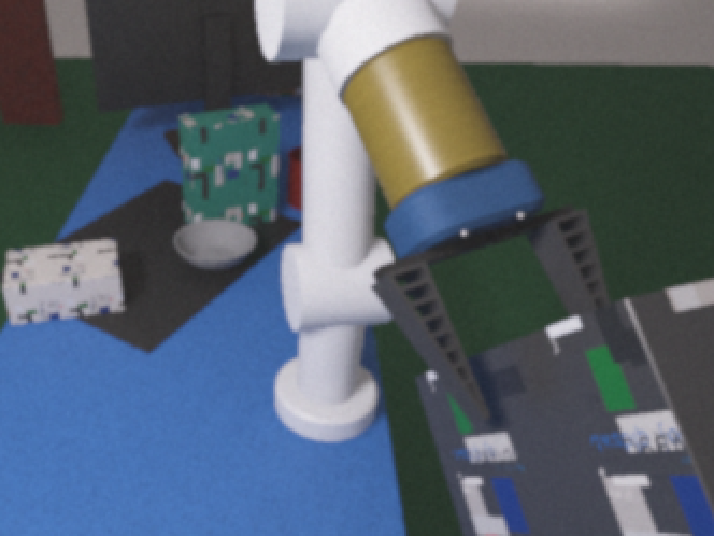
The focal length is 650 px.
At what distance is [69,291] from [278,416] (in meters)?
0.350

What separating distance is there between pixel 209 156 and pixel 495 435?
31.18 inches

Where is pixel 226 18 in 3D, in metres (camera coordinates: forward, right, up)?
(1.300, -0.268, 0.512)

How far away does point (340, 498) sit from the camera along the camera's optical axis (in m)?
0.690

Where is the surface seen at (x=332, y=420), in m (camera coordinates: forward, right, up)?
(0.734, -0.031, -0.172)

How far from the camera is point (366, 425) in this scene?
0.768 metres

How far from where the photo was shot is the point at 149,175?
1286 mm

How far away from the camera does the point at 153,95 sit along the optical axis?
133.0cm

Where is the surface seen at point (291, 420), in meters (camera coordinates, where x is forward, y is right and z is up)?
(0.749, -0.078, -0.177)

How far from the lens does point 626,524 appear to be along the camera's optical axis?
285 millimetres

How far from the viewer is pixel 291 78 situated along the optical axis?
1473mm

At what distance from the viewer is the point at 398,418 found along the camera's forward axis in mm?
2071

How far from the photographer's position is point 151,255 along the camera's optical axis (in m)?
1.035

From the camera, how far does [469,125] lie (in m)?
0.351
